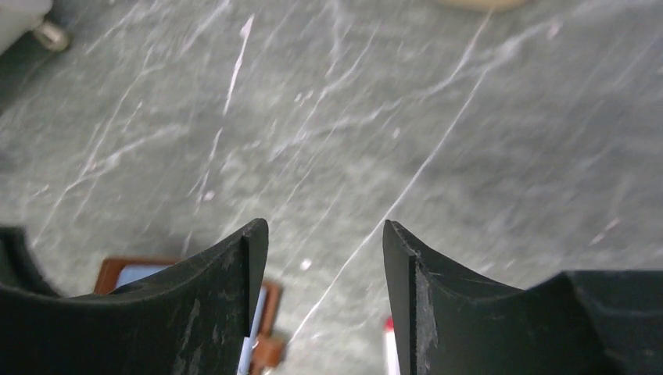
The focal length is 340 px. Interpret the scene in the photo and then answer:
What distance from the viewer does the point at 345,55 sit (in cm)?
29.6

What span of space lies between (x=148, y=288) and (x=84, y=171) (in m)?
0.359

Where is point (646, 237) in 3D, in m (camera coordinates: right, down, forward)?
(0.210, 0.035, 0.228)

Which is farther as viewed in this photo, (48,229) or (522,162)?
(48,229)

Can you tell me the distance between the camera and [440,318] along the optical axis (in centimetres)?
6.7

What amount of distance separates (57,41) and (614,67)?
0.527 m

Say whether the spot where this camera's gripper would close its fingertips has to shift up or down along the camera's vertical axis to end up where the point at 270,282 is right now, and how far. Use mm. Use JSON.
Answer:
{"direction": "down", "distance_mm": 63}

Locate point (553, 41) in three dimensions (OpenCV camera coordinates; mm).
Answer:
(164, -110, 256)

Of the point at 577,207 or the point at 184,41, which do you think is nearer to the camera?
the point at 577,207

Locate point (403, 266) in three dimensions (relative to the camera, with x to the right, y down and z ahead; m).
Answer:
(0.020, 0.025, 0.103)

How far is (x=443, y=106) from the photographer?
271mm

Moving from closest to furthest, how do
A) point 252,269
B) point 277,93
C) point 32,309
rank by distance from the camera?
point 32,309, point 252,269, point 277,93

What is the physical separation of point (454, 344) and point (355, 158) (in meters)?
0.229

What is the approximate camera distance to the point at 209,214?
1.021 feet

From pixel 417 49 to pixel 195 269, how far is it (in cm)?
25.6

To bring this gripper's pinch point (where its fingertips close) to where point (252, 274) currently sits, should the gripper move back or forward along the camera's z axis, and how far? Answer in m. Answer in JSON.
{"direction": "back", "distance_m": 0.023}

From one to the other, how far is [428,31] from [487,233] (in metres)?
0.170

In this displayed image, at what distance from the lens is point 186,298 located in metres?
0.072

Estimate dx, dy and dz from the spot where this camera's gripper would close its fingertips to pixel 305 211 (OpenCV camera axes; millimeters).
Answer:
(-22, 3, 140)

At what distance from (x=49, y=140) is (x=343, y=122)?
0.334 metres

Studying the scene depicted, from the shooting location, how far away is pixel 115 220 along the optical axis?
33.7cm

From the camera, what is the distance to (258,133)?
0.309 meters

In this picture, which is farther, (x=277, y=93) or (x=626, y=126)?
(x=277, y=93)

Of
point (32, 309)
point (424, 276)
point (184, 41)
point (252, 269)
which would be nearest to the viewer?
point (32, 309)

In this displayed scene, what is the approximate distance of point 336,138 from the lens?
0.289 m

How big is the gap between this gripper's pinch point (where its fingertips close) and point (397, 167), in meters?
0.140

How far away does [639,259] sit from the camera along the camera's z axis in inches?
8.96
